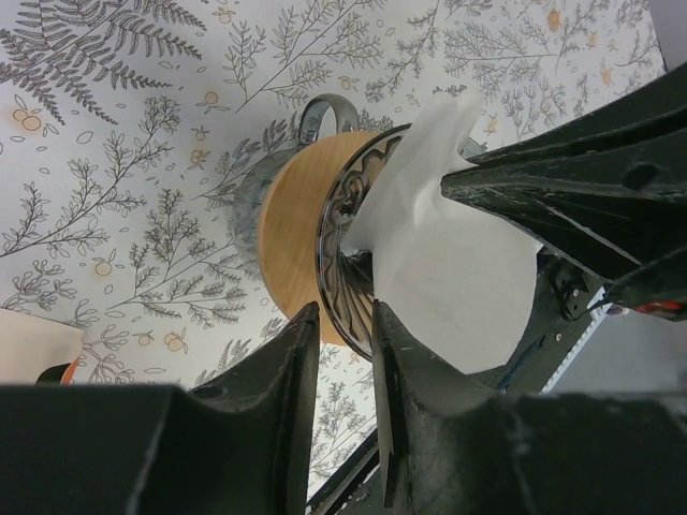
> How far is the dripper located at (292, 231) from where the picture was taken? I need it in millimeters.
~216 mm
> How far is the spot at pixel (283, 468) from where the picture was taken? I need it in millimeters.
~68 mm
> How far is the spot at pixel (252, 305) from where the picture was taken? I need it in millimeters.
~318 mm
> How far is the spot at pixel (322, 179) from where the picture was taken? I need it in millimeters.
~219 mm
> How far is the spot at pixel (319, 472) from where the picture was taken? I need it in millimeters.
~359 mm
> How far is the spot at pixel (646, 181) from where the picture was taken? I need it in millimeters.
~115 mm
